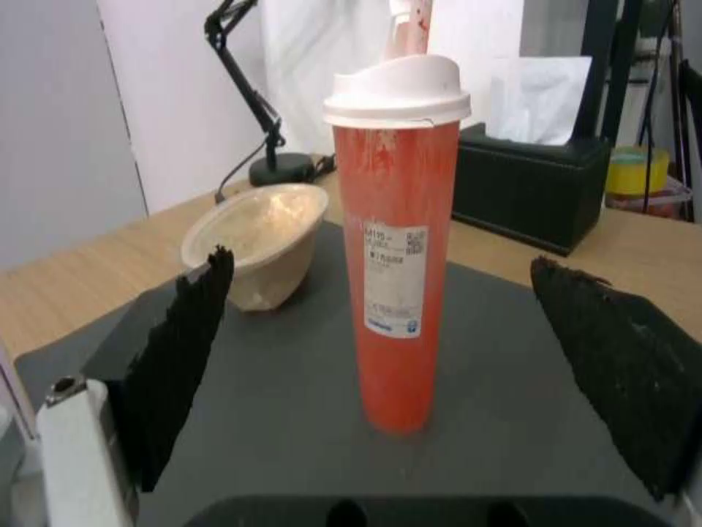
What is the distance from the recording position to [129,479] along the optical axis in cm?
7.2

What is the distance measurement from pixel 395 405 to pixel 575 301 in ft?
0.584

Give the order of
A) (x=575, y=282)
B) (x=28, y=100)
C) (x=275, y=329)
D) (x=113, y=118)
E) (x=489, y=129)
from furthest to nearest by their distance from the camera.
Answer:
(x=113, y=118), (x=28, y=100), (x=489, y=129), (x=275, y=329), (x=575, y=282)

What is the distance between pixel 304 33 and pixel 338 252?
583mm

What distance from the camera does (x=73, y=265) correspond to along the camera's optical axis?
0.534 meters

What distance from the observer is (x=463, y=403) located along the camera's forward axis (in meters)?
0.292

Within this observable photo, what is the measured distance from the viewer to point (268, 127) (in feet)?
2.554

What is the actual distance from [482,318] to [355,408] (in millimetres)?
163

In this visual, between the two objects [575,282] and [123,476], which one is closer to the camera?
[123,476]

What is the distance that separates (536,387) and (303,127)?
2.713 ft

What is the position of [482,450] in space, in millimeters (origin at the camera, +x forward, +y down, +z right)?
(259, 103, 96)

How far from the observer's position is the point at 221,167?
1.071 m

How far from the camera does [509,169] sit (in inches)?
18.93

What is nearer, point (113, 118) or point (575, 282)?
point (575, 282)

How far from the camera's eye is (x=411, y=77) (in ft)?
0.597

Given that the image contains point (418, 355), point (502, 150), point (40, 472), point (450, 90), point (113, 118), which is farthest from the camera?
point (113, 118)

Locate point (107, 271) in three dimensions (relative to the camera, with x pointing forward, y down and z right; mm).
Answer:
(515, 9, -359)

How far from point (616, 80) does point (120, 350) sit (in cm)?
134.7

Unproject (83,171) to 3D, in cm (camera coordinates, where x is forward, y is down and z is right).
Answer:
(91.8, -18.1, -70.2)

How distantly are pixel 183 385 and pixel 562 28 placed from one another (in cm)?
88.5

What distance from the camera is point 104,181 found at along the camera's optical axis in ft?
3.143

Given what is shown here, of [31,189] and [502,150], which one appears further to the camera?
[31,189]

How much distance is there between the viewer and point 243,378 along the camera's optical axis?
1.090 feet
